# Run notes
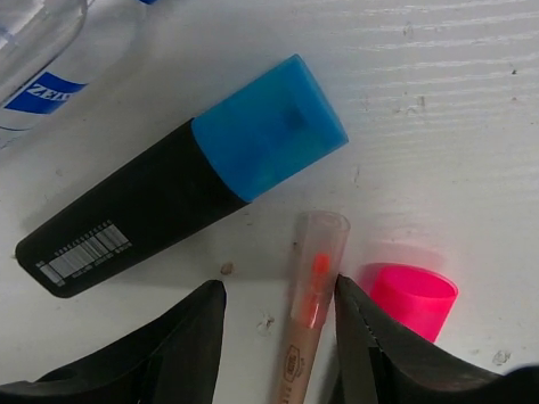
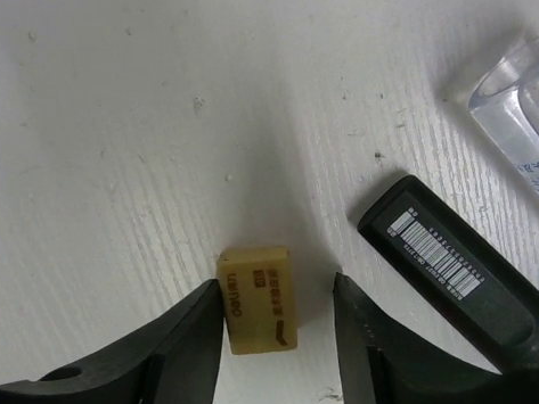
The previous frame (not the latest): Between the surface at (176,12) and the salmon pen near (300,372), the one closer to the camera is the surface at (176,12).
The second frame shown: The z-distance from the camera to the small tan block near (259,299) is 5.4 in.
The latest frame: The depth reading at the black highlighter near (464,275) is 5.1 in.
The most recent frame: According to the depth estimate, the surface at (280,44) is 5.2 in from the camera.
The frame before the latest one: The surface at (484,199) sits 5.2 in from the camera.
